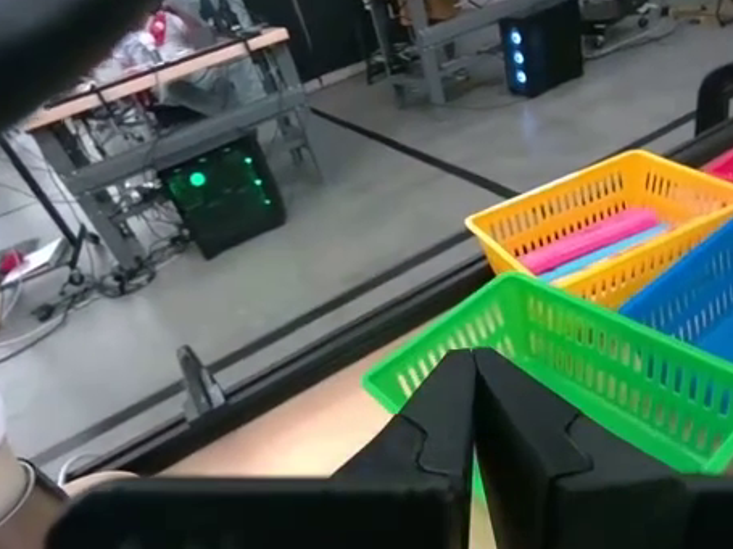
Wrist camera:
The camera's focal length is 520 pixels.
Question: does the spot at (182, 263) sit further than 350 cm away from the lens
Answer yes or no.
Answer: No

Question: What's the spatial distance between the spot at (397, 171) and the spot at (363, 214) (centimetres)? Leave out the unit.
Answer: 46.5

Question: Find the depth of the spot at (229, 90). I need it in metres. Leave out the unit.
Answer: 3.048

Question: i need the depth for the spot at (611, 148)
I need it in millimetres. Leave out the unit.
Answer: 2388

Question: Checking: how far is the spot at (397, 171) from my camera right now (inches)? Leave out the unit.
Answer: 114.9

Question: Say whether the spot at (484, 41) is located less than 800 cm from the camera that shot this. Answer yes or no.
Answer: Yes

